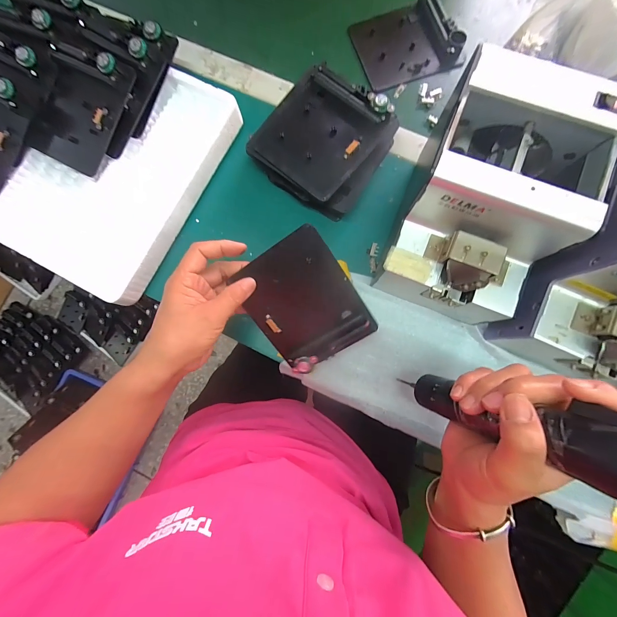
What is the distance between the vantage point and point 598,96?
213 millimetres

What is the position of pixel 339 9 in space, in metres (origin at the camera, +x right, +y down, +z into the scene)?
(0.043, -0.420, 0.404)

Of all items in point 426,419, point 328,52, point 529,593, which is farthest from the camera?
point 529,593

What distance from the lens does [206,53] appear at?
398 mm

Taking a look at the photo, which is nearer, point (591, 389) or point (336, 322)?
point (591, 389)

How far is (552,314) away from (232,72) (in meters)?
0.48

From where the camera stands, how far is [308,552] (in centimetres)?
20.5

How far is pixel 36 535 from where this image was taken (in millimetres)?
198

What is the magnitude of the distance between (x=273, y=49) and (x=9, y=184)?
0.39 m

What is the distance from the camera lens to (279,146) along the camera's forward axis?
32.4 centimetres

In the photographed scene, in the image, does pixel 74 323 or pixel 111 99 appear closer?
pixel 111 99

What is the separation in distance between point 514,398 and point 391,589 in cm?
15.9

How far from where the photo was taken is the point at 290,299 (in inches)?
12.02

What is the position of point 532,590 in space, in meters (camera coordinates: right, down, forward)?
(0.544, 0.686, 0.699)

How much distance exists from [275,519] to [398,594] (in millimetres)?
98

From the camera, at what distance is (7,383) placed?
1036mm

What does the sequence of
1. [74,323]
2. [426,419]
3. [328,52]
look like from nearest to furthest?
[426,419]
[328,52]
[74,323]

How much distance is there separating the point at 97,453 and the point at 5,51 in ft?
1.47

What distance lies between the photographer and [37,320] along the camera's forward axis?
1.08 metres

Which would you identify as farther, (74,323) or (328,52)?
(74,323)

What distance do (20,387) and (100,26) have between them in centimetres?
124.5

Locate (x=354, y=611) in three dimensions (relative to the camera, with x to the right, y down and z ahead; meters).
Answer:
(0.028, 0.189, 0.179)

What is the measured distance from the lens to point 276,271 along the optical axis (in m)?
0.29
